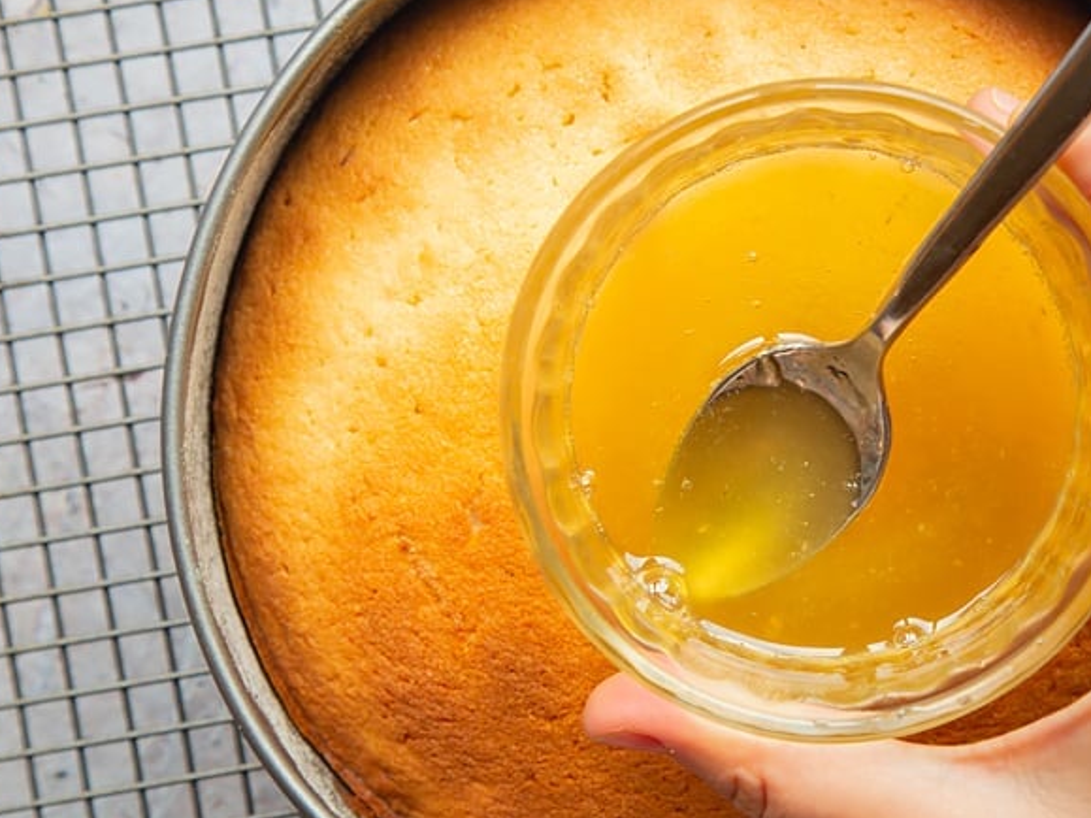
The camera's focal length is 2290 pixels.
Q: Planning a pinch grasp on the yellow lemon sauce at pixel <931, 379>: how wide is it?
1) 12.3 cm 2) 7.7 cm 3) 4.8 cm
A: 2) 7.7 cm
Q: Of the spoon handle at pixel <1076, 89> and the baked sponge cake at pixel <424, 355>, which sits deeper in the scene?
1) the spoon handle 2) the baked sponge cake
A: 2) the baked sponge cake
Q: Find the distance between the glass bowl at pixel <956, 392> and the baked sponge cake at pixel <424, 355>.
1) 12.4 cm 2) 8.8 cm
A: 2) 8.8 cm
